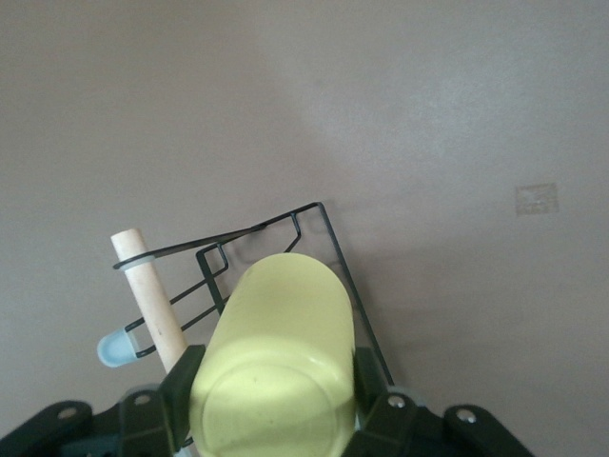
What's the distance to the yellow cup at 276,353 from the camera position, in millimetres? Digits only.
118

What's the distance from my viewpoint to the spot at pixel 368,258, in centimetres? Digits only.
32.9

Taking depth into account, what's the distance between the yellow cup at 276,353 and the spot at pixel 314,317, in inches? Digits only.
1.0

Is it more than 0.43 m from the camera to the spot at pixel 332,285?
no

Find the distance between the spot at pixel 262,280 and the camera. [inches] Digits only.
6.7

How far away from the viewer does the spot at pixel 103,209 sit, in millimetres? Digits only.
393

